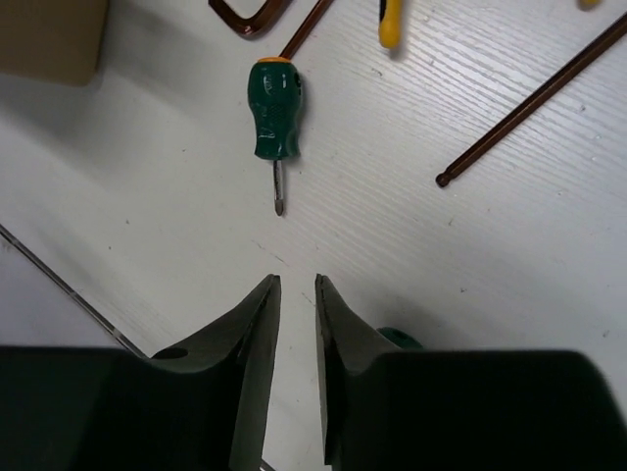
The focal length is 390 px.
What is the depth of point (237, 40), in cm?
26.5
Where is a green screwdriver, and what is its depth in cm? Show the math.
Location: (275, 87)
Edges: (248, 94), (299, 106)
Apparent size = √((299 − 248)² + (106 − 94)²) = 52 px
Actual size ≈ 3.2 cm
Depth = focal length × actual size / apparent size = 390 × 3.2 / 52 = 24.0 cm
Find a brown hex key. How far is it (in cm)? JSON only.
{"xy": [608, 38], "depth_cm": 18.2}
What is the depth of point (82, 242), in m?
0.358
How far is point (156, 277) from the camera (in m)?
0.327
